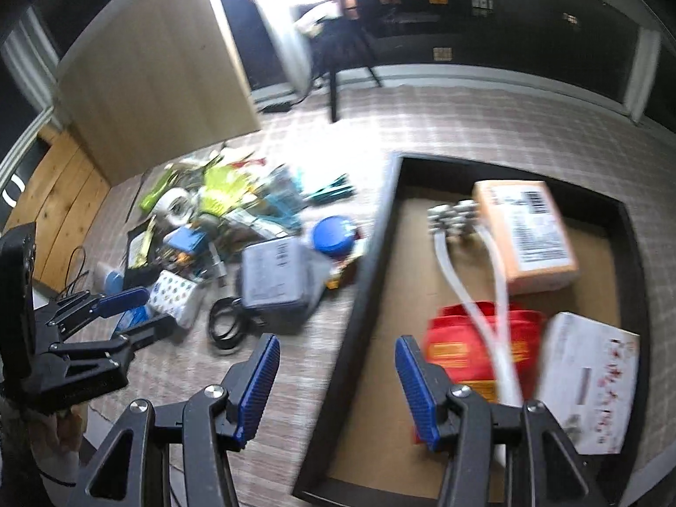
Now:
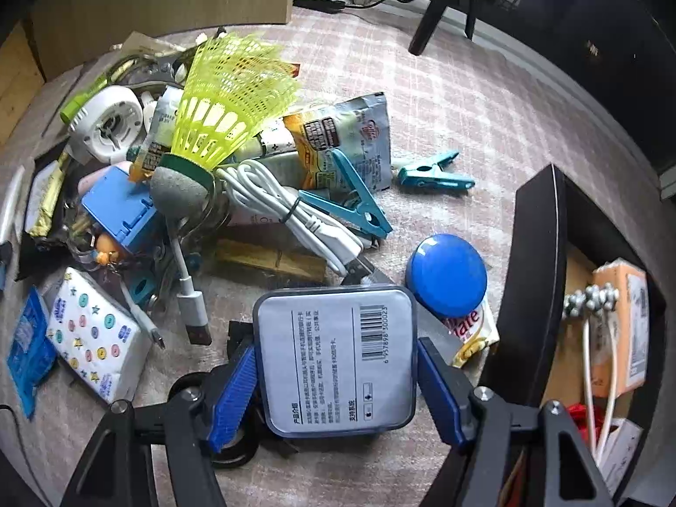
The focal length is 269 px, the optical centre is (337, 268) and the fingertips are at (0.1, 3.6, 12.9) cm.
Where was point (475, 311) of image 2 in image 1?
[352, 249]
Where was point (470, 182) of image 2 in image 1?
[350, 187]
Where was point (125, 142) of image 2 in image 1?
[186, 216]
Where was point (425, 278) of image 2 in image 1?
[317, 238]
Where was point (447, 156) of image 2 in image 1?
[339, 178]
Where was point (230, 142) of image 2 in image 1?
[228, 204]
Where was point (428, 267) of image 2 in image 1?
[319, 233]
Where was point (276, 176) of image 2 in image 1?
[250, 213]
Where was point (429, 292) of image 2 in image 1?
[320, 244]
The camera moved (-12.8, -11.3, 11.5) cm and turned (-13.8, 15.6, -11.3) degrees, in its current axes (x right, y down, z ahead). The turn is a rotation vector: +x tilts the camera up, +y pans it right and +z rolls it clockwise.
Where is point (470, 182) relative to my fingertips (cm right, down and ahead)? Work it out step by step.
Same point in image 1: (350, 187)
Lens distortion: too large to triangulate
Estimated depth ≈ 15.8 cm
Right of the camera ≈ 8.9 cm
Down from the camera ≈ -5.8 cm
Offset = (right, down, depth) - fingertips = (8.9, -5.8, 15.8) - (0.1, 3.6, 12.9) = (8.8, -9.4, 2.9) cm
Between the fingers? no
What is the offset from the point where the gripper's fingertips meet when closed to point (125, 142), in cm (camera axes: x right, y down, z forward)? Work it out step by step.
Same point in image 1: (186, 216)
Lens distortion: too large to triangulate
Estimated depth ≈ 14.2 cm
Right of the camera ≈ -16.5 cm
Down from the camera ≈ -9.8 cm
Offset = (right, down, depth) - fingertips = (-16.5, -9.8, 14.2) - (0.1, 3.6, 12.9) = (-16.6, -13.4, 1.3) cm
Between the fingers? no
